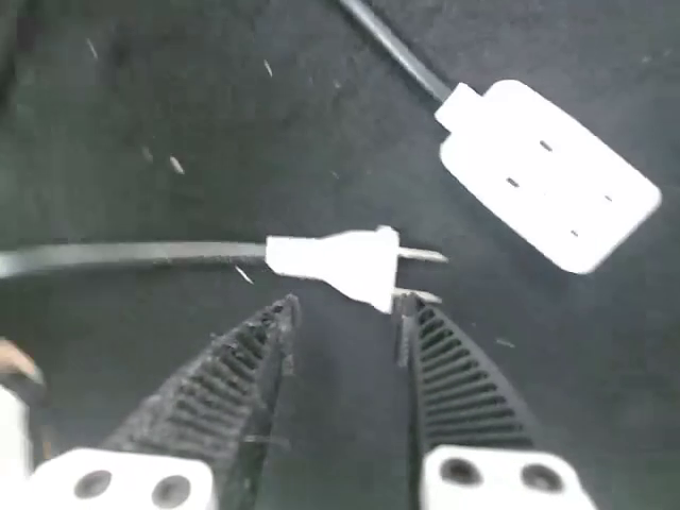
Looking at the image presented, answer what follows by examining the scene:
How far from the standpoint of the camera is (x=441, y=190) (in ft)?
0.481

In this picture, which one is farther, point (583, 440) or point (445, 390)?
point (583, 440)

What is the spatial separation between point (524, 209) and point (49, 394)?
0.175 m

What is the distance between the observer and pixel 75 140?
15.0cm

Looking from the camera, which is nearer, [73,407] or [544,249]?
[544,249]

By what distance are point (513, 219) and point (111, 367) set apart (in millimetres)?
144

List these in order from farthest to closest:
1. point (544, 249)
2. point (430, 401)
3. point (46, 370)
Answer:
point (46, 370) > point (544, 249) > point (430, 401)

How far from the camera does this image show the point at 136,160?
0.494 ft

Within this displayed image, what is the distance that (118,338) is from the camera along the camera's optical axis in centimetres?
16.9

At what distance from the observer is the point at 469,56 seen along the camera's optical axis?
0.446 feet

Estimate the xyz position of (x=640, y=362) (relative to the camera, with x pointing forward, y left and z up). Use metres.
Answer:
(0.158, -0.100, -0.037)

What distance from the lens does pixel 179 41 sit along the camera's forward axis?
0.139m

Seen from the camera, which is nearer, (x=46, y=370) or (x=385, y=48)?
(x=385, y=48)

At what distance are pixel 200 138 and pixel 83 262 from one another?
0.194 ft

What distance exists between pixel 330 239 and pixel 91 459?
9.4 centimetres

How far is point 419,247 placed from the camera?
0.499 ft

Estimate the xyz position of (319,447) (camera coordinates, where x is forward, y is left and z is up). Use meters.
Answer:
(0.177, 0.005, -0.073)

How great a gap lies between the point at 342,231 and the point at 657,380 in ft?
0.378

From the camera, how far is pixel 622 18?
13.0 cm

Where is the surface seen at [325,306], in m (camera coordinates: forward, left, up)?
(0.160, 0.003, -0.019)

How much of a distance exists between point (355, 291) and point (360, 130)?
5.1 cm

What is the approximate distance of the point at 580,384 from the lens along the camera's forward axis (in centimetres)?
16.2

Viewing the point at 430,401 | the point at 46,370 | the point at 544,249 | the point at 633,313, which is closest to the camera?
the point at 430,401
